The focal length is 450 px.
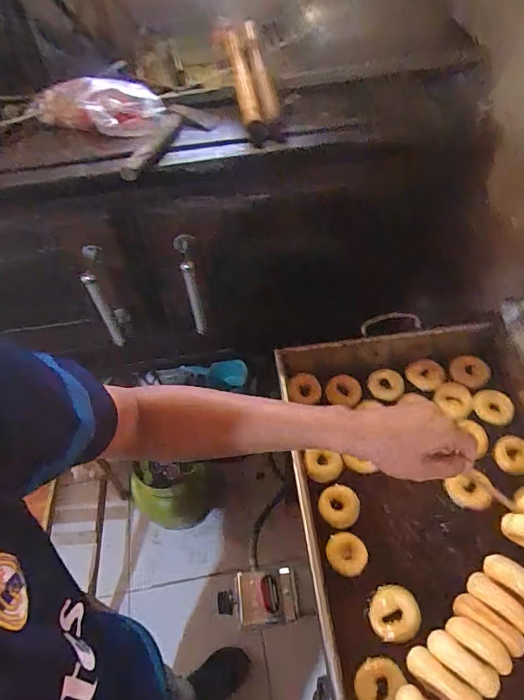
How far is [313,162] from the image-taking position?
844 mm

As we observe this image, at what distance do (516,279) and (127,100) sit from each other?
2.943ft

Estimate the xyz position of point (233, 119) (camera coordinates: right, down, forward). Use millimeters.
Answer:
(-54, -437, 863)

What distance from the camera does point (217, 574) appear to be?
1.48 m

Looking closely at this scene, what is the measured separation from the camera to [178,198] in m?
0.83

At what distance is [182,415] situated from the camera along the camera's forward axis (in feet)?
1.64

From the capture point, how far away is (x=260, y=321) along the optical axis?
43.66 inches

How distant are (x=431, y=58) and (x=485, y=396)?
2.293ft

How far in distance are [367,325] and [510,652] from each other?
23.86 inches

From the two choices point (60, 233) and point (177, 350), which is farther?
point (177, 350)

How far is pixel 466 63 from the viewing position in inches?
37.12

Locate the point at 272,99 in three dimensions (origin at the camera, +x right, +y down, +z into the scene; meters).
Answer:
(0.018, -0.447, 0.811)

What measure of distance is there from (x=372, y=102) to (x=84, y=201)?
627mm

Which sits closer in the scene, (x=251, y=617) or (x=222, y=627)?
(x=251, y=617)

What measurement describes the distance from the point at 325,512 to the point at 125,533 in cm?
100.7

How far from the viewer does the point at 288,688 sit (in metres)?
1.28

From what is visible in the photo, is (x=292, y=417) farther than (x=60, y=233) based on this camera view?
No

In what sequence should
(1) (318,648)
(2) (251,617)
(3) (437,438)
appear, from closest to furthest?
(3) (437,438) < (2) (251,617) < (1) (318,648)

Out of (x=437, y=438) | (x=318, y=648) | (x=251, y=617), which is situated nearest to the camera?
(x=437, y=438)

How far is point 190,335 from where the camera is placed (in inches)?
44.69

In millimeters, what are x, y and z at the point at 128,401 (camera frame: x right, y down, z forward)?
(-147, 56, 501)

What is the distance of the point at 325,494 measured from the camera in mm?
829

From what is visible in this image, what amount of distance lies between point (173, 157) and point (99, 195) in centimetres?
16.5
